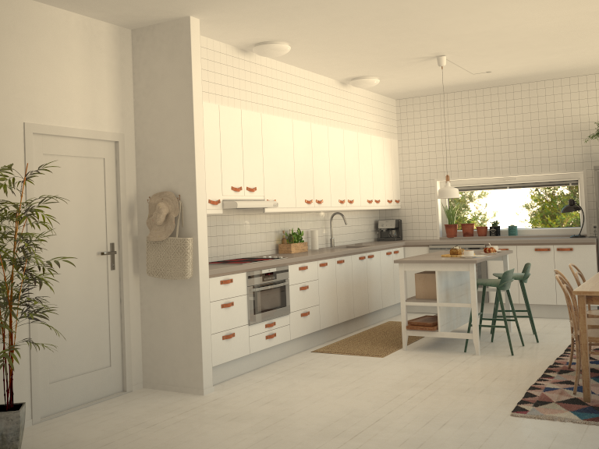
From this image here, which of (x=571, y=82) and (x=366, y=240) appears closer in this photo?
(x=571, y=82)

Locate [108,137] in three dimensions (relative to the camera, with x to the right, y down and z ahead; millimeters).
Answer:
(-1480, -671, 5271)

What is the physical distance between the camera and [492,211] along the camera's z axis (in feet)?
30.4

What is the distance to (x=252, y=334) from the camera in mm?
5960

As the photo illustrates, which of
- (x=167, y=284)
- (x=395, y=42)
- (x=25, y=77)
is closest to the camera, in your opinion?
(x=25, y=77)

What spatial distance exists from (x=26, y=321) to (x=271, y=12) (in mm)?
2866

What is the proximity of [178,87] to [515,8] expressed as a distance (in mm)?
2728

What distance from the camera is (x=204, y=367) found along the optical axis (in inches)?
208

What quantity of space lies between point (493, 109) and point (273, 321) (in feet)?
15.0

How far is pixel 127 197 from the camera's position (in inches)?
215

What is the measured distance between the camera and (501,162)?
9.02m

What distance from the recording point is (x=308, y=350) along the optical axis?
6877 mm

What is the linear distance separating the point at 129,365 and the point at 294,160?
9.08 feet

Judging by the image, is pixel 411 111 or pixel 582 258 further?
pixel 411 111

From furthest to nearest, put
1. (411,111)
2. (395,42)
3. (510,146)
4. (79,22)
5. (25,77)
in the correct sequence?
(411,111), (510,146), (395,42), (79,22), (25,77)

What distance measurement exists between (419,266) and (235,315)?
1.91 m

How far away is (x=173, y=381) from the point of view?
17.8 feet

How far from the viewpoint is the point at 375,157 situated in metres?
8.98

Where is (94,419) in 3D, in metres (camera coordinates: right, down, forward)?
(-1.39, 1.32, 4.71)

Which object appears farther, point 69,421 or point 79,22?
point 79,22

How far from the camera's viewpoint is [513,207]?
30.0 feet

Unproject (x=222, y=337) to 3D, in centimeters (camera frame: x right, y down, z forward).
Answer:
(-62, 90, 558)

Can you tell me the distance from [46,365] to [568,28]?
5160mm
